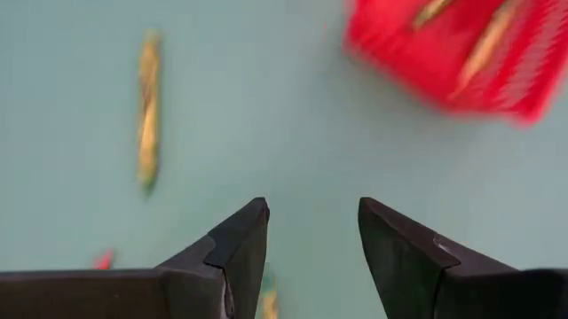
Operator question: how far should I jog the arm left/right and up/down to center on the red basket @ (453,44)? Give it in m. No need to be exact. 0.11 m to the right and 0.06 m up
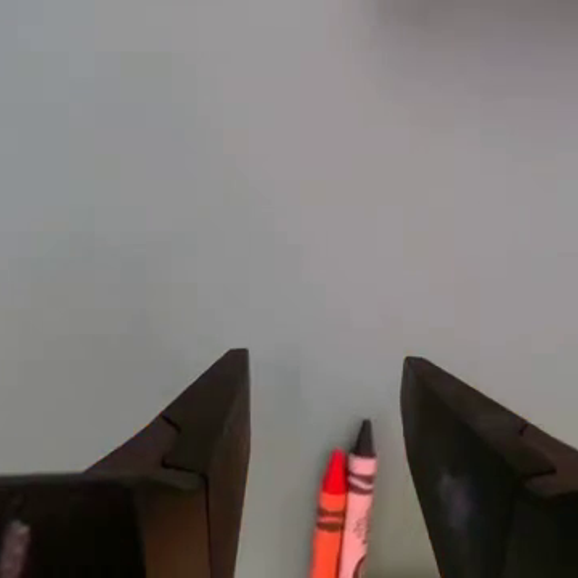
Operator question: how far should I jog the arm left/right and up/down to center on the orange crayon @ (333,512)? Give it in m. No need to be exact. 0.01 m to the right and 0.06 m down
